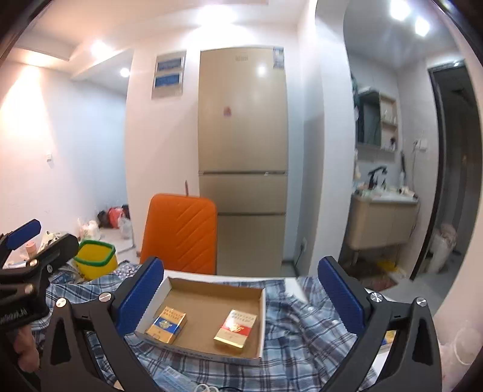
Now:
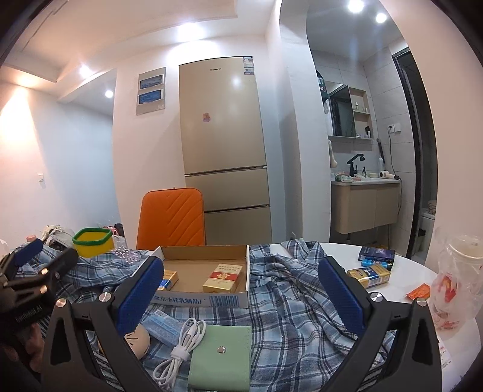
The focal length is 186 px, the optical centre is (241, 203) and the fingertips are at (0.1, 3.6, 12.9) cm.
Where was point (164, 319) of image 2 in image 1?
[177, 379]
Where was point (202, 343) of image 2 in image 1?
out of view
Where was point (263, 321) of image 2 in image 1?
[272, 384]
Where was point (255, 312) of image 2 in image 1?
[265, 375]
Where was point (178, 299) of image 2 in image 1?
[188, 352]
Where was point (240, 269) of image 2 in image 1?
[254, 320]
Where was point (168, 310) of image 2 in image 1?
[177, 359]
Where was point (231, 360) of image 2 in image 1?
out of view
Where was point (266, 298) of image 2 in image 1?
[277, 357]
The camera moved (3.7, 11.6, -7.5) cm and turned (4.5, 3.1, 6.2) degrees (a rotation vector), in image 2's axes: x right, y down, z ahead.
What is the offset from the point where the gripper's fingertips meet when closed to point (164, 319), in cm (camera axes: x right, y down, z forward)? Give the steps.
Match in image 1: (177, 379)
Lens distortion: too large to triangulate
Estimated depth ≈ 22.0 cm
Right of the camera ≈ -11.4 cm
Down from the camera ≈ 17.3 cm
From the fingertips = (right, down, depth) − fingertips = (-11.4, 17.3, 22.0) − (0.1, 3.6, 12.9) = (-11.5, 13.7, 9.1) cm
If I closed now, would that point be between the fingertips? no
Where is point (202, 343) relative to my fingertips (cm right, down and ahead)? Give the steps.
Match in image 1: out of view, so can't triangulate
Estimated depth ≈ 18.1 cm
Right of the camera ≈ -4.9 cm
Down from the camera ≈ 17.6 cm
From the fingertips = (right, down, depth) − fingertips = (-4.9, 17.6, 18.1) − (0.1, 3.6, 12.9) = (-5.0, 14.0, 5.2) cm
If I closed now, would that point be between the fingertips? no
